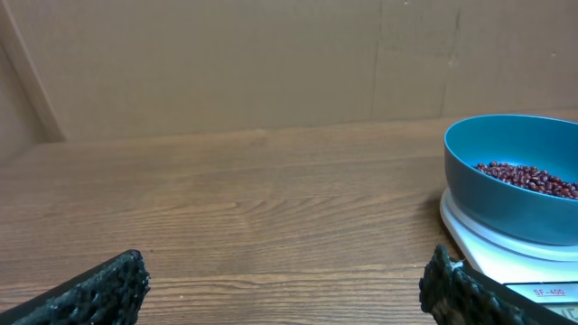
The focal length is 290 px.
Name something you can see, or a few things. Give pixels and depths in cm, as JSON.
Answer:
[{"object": "plain brown wall", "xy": [226, 62], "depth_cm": 56.0}]

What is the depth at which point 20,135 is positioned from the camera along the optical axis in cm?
59.9

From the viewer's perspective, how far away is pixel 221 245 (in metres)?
0.34

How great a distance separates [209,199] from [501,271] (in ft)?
1.13

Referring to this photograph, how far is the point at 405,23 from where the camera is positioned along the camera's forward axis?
53.0cm

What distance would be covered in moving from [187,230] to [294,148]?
0.25m

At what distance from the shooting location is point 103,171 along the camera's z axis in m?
0.50

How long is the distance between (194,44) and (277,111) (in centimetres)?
20.0

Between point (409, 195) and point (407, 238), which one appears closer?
point (407, 238)

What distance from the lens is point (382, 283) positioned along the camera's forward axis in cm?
27.9

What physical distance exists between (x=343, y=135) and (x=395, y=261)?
307mm

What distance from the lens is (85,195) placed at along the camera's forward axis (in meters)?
0.45

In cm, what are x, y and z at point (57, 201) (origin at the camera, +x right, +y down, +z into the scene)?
(-35.1, 5.7, 43.7)

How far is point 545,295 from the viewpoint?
0.24m

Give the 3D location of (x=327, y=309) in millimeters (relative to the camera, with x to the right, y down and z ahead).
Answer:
(33, 130, 261)

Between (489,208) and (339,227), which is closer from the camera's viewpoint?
(489,208)

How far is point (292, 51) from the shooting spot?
552 mm

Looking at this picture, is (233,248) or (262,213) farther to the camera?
(262,213)
